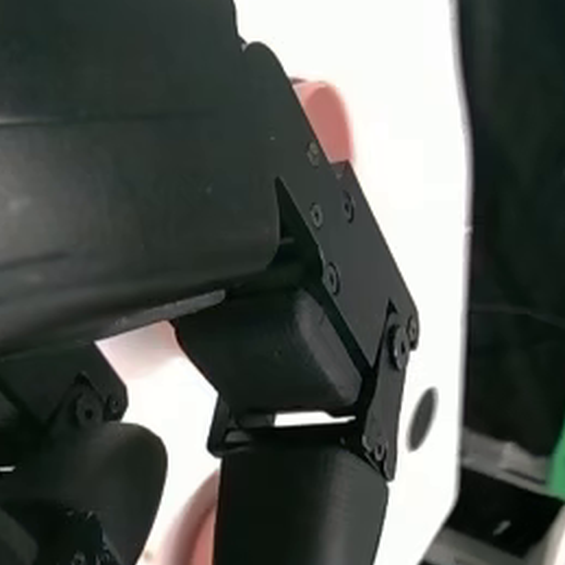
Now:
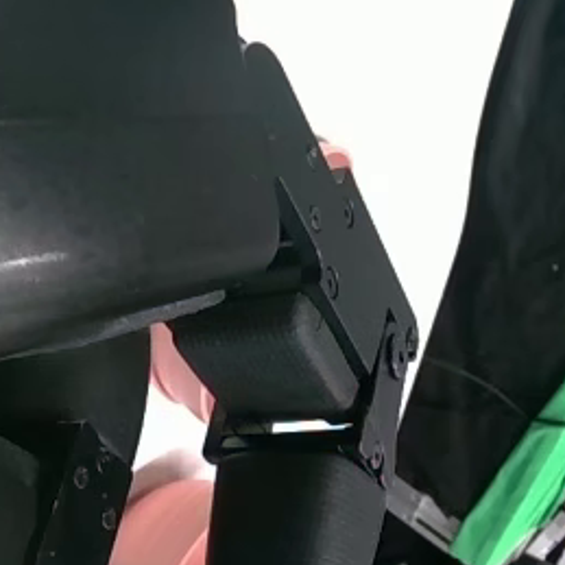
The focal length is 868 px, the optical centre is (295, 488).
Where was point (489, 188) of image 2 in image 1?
[482, 117]
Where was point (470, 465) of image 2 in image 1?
[543, 399]
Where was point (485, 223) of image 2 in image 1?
[490, 152]
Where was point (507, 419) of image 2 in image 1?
out of view
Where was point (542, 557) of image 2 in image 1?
out of view
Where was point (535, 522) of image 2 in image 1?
out of view
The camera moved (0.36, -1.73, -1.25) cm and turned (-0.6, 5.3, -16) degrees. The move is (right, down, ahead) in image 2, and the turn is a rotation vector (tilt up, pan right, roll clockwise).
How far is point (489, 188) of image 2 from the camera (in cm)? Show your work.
In image 1: (482, 117)
Lens distortion: small
With the camera's turn undone = (482, 117) rotated by (0.6, -5.3, 16) degrees = (495, 168)
Shift in y = 168 - 188 = -20 px
Pixels from centre = 168 - 488 = -320 px
Depth = (focal length * move down - pixels from centre * move ahead) / shift = (868 * (-1.73) - (-320) * (-1.25)) / (-20) = (-1501.64 - 400) / (-20) = -1901.64 / (-20) = 95.1 cm
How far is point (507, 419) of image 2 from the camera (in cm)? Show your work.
In image 1: out of view, so can't triangulate
Depth ~ 110.5 cm
